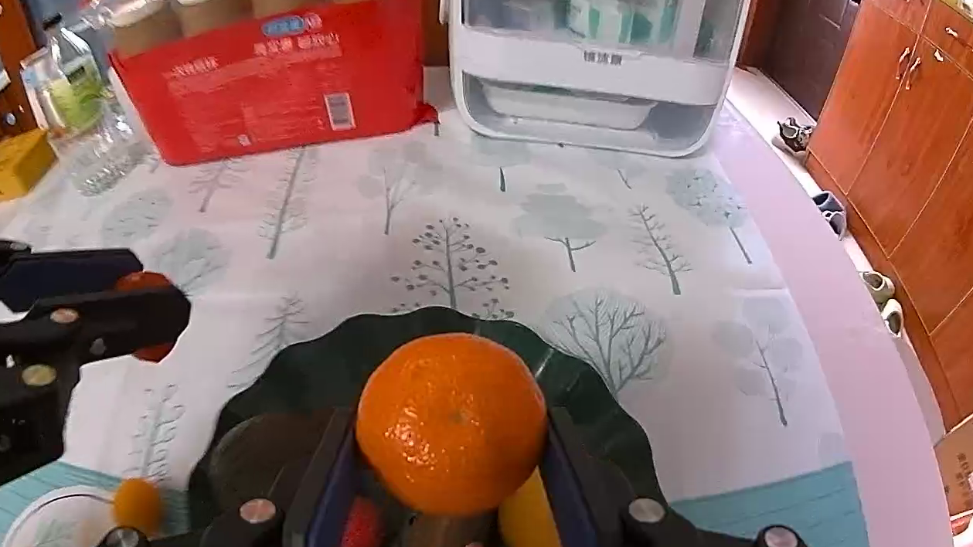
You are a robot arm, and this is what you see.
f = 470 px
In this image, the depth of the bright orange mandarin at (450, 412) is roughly 10.2 cm.
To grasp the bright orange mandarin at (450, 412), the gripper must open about 4.4 cm.
